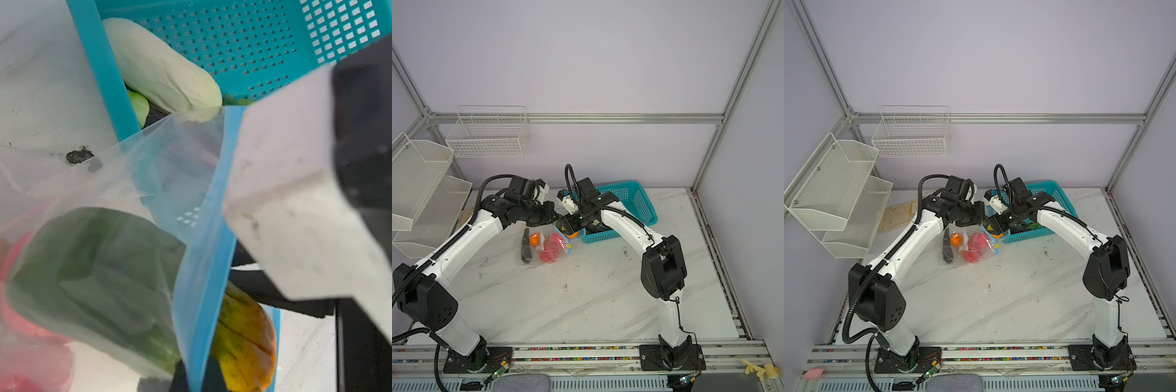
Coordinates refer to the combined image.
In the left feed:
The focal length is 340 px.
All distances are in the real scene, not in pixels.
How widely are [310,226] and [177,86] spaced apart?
0.265 meters

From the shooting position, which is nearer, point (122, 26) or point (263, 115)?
point (263, 115)

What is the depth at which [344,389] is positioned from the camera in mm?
93

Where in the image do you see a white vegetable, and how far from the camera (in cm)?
[160, 69], 28.8 cm

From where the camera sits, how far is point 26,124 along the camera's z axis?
28.2cm

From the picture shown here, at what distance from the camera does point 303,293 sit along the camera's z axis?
0.063 meters

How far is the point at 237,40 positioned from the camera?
39.4 centimetres

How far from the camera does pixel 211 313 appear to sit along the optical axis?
9.1 centimetres

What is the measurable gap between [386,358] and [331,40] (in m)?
0.414

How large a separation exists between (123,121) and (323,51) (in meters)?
0.329

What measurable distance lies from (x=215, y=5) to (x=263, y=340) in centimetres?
35.1

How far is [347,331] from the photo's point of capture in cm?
10.2

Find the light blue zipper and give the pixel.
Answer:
(209, 256)

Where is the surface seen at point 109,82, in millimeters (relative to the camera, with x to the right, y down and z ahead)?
(-54, -67, 212)

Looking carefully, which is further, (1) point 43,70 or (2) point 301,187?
(1) point 43,70

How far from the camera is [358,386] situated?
0.304ft

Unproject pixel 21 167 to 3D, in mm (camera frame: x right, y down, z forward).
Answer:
(-142, -22, 278)

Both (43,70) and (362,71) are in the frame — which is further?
(43,70)

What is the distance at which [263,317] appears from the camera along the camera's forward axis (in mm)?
151
